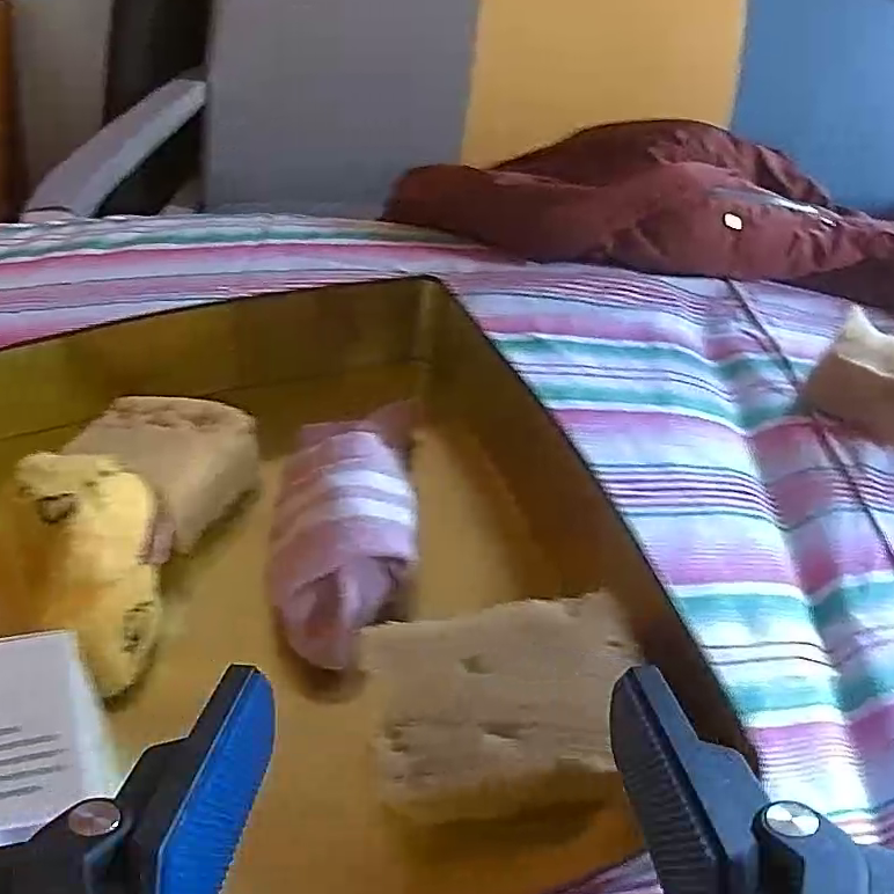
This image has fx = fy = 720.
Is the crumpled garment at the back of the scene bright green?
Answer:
No, the crumpled garment at the back is maroon.
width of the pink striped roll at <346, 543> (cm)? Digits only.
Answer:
5.2
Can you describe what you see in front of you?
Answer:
I see a gold-coloured open tray on a striped cloth, holding tan spongy blocks, a pink and white rolled cloth, a yellow bundle and a white item with printed lines. A crumpled maroon garment lies behind it, in front of grey, yellow and blue panels. The two fingers of my gripper are at the bottom of the view.
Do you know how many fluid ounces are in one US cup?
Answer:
8 fluid ounces
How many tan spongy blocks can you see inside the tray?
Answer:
Two
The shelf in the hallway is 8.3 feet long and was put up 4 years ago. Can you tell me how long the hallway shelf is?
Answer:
8.3 feet
